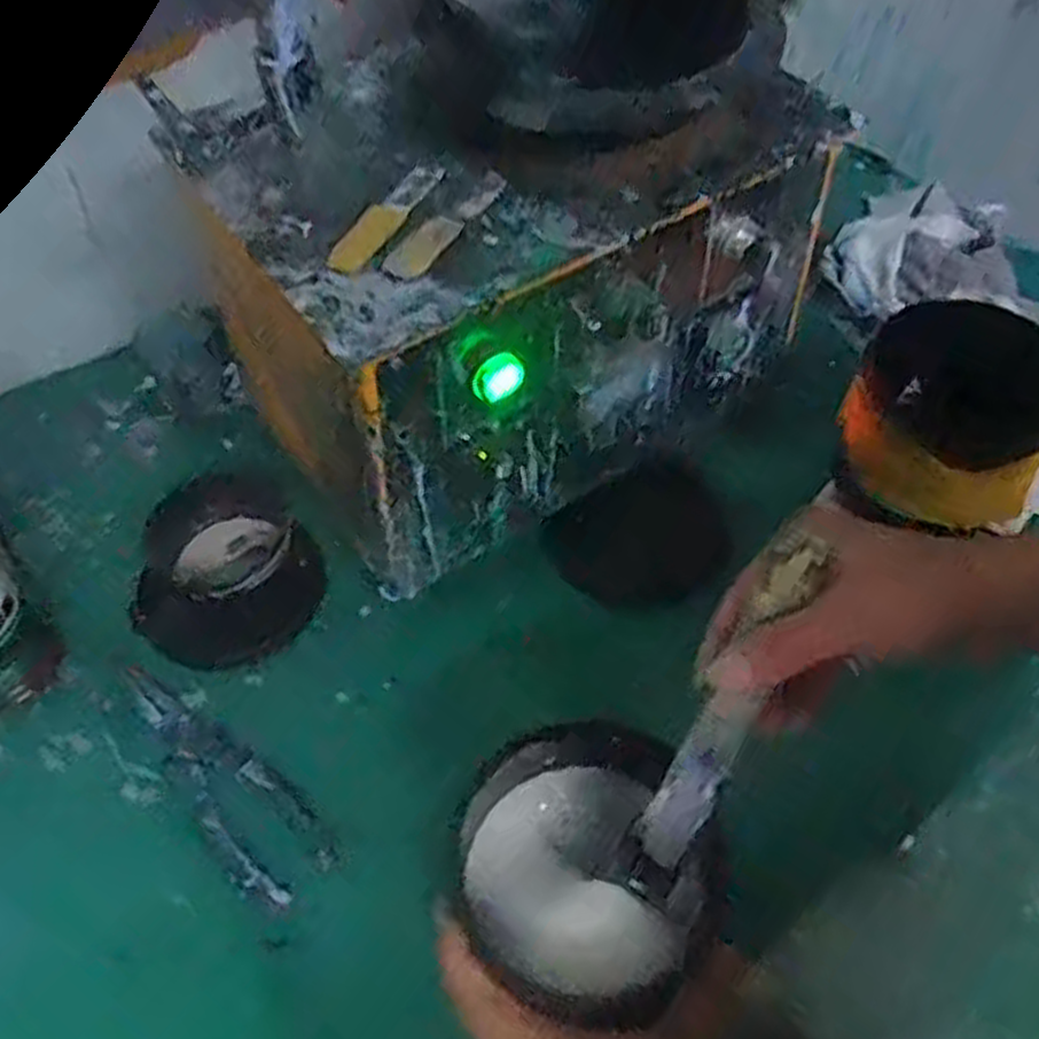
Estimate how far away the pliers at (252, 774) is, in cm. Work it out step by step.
Opposite edges: (128, 667), (290, 902)
True size across the line of sight ≈ 16.5 cm
Size in pixels = √((290 - 128)² + (902 - 667)²) = 285 px
Focal length ≈ 920 px
Distance = focal length × true size / size in pixels = 920 × 16.5 / 285 = 53.3 cm
